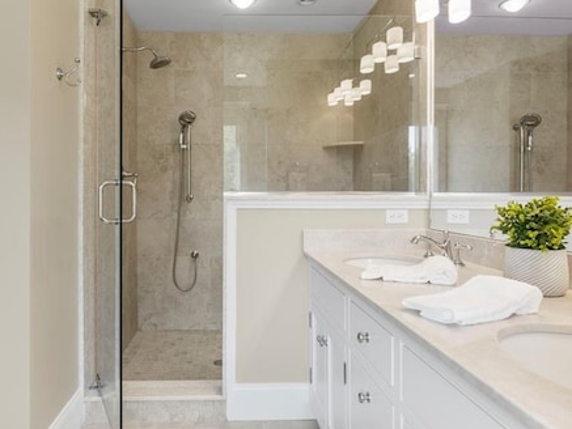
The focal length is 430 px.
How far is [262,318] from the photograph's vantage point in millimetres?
2299

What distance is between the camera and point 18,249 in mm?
1616

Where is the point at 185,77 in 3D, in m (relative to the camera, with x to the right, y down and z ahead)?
(-0.87, -1.18, 3.57)

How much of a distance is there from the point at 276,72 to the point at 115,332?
1.82m

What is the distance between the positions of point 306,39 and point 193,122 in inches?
51.1

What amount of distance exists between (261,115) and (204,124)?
1.08m

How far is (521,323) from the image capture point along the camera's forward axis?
1020 millimetres

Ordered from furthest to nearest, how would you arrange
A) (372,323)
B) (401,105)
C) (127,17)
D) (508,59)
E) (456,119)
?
1. (127,17)
2. (401,105)
3. (456,119)
4. (508,59)
5. (372,323)

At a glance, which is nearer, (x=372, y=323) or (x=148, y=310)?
(x=372, y=323)

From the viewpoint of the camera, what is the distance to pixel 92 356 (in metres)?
2.28

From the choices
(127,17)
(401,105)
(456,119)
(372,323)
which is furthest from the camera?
(127,17)

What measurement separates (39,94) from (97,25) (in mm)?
708

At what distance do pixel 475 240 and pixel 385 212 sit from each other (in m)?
0.57

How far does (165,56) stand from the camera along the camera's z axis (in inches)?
141

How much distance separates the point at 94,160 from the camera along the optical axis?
2322mm

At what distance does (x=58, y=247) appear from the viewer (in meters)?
1.91

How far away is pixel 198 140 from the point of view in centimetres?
361

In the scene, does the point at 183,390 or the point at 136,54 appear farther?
the point at 136,54

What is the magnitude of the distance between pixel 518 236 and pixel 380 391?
63cm

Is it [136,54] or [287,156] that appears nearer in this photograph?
[287,156]

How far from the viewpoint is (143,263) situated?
3606 millimetres

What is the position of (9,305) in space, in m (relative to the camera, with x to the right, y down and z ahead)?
(-1.11, 0.37, 1.62)

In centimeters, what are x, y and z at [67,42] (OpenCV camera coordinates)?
(-109, -86, 199)
